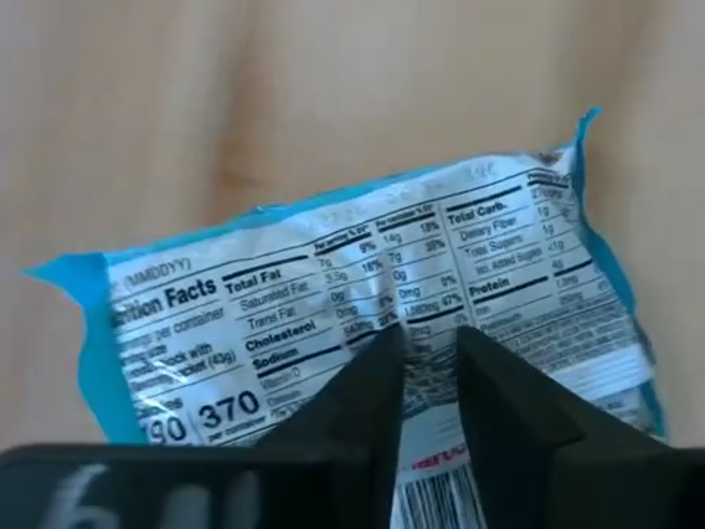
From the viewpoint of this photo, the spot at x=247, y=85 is 11.1 cm away.
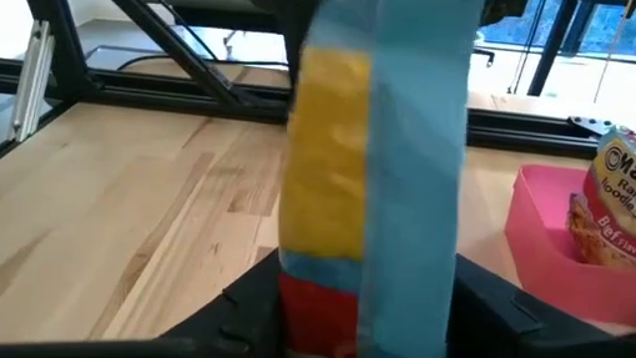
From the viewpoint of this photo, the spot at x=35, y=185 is 41.9 cm away.
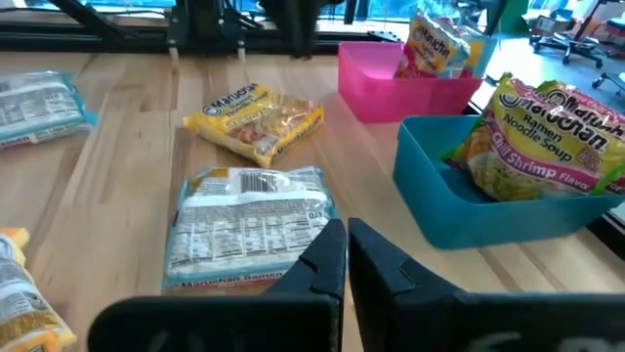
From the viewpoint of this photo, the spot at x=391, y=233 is 29.3 cm away.
